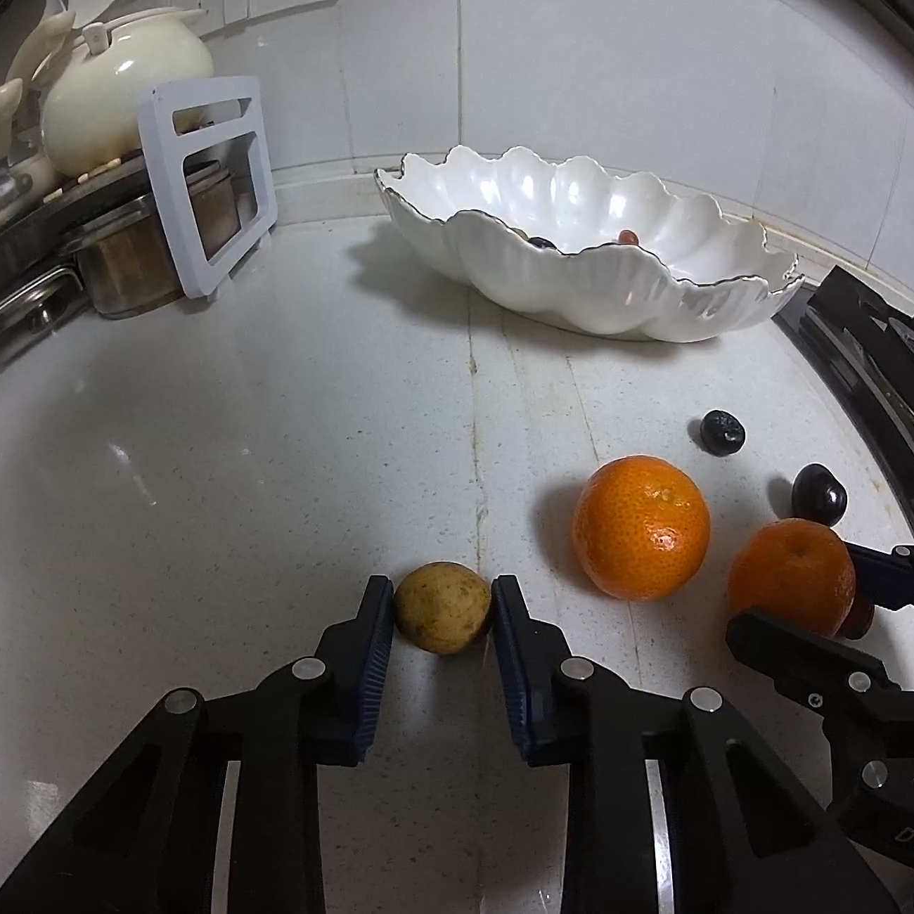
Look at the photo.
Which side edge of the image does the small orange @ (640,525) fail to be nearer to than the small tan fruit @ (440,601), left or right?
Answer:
left
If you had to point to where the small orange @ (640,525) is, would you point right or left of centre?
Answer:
right
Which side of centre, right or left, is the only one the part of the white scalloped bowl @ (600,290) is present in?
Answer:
right
